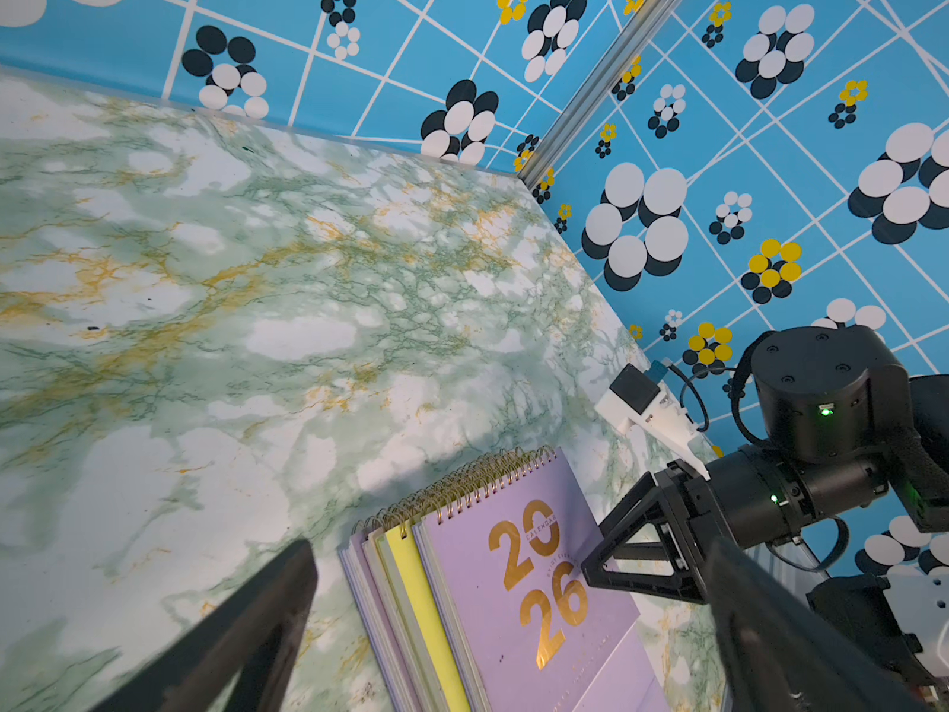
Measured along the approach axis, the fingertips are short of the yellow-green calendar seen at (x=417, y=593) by three inches.
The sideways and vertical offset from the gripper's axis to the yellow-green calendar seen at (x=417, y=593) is two inches left and six inches down.
